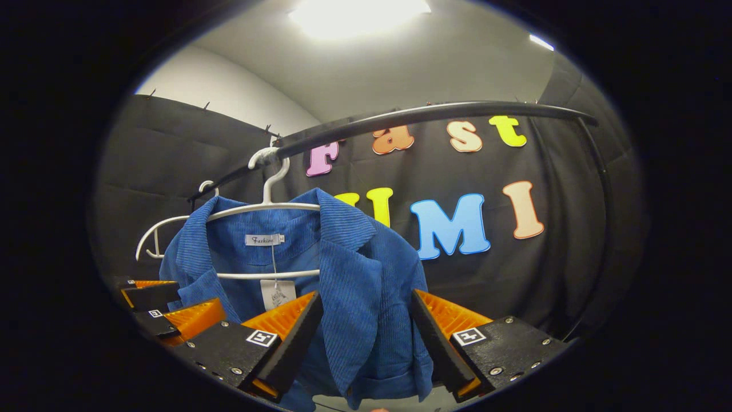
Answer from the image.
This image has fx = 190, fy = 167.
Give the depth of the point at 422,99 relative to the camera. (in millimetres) About 2169mm from the camera.
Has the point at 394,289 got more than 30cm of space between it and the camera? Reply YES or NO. NO.
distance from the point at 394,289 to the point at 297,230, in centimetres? Best guess: 15.9cm.
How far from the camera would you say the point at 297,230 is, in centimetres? 23.1cm.
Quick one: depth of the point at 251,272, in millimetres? It's about 195mm away.
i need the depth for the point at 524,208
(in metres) It's roughly 0.604m from the lens.
